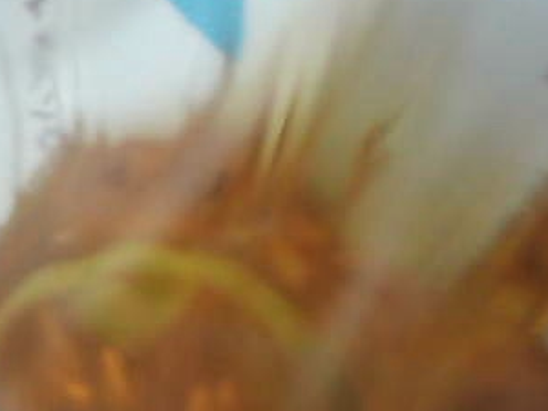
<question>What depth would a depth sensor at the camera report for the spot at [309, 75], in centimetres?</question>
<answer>Around 22.3 cm</answer>
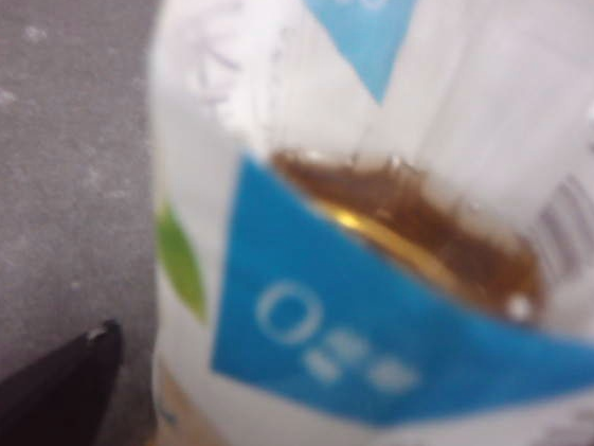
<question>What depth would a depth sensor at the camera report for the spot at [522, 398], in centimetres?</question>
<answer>Around 9.3 cm</answer>
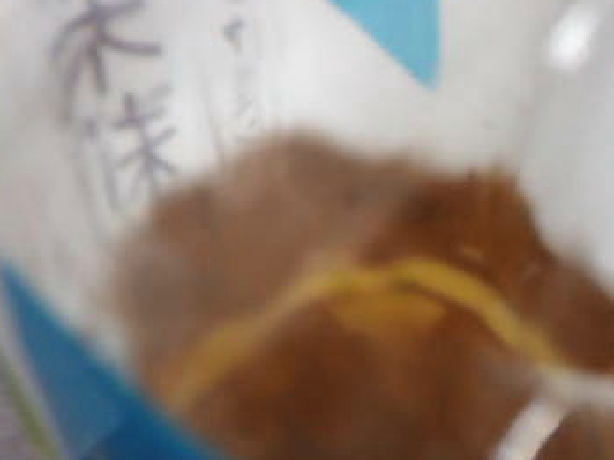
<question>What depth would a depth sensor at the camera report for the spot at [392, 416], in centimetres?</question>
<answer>Around 17.3 cm</answer>
